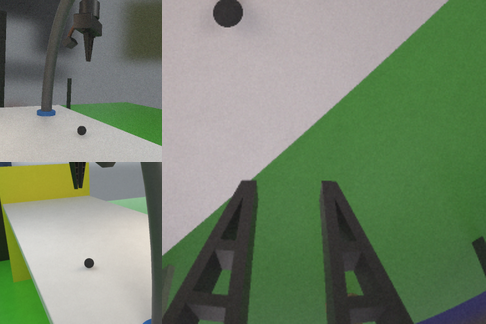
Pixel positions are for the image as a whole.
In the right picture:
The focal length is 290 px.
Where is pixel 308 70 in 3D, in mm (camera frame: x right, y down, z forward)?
(-17, -104, 319)

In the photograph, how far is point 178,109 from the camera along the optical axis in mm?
332

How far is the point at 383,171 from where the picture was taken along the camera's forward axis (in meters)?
1.485

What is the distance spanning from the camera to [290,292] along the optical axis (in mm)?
2477

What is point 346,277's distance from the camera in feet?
7.688

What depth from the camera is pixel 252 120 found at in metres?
0.357

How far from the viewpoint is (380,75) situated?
3.631 ft

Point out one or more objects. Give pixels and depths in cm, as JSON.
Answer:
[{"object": "ball", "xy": [227, 13], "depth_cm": 23.5}]

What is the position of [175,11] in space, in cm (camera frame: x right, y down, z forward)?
(-15.6, -15.6, 24.9)

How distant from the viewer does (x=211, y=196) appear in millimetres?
448

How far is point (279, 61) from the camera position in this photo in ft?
1.008
